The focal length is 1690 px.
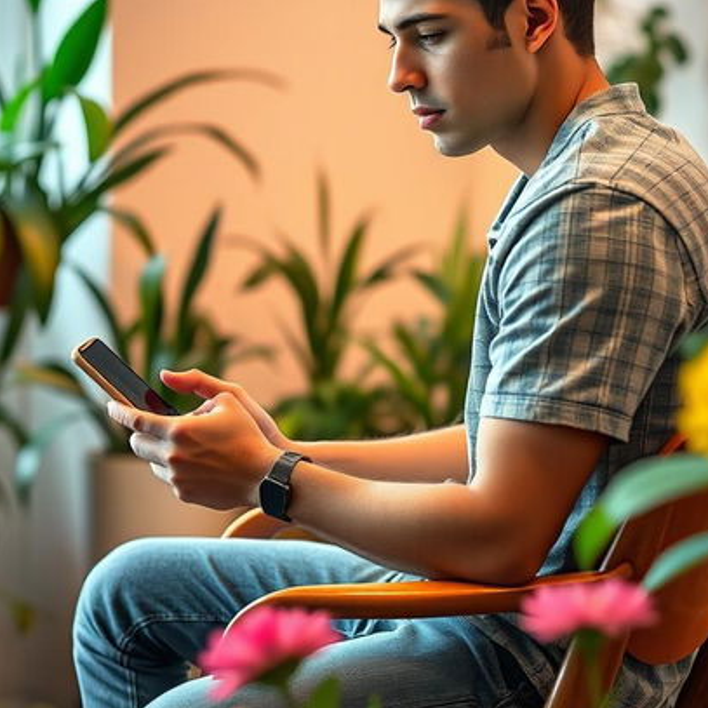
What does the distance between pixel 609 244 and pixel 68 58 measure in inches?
79.0

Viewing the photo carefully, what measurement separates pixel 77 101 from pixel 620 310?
7.22 ft

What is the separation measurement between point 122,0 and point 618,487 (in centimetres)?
278

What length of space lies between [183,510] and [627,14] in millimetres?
1384

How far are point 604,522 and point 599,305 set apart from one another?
1.80 ft

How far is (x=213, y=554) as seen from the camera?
1985mm

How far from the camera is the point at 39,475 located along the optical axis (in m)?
3.80

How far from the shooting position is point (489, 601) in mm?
1535

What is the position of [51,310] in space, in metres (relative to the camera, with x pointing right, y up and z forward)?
(-0.63, 0.09, 3.58)

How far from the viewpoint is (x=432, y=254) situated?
4.01 m

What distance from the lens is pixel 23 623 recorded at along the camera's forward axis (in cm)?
336

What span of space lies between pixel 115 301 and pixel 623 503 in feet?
8.93

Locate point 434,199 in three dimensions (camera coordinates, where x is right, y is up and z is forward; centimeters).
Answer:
(19, 37, 404)

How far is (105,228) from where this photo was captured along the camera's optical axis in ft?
12.0

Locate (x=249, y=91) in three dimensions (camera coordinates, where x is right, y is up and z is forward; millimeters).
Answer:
(-233, 588, 3789)

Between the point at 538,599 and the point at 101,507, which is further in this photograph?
the point at 101,507

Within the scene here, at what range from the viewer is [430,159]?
4022 mm

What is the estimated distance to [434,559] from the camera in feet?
5.20

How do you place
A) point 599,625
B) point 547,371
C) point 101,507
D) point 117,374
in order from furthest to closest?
point 101,507 > point 117,374 > point 547,371 > point 599,625

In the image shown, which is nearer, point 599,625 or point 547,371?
point 599,625

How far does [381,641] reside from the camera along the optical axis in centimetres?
172

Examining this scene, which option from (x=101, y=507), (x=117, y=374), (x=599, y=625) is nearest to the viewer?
(x=599, y=625)

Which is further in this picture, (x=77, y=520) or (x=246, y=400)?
(x=77, y=520)
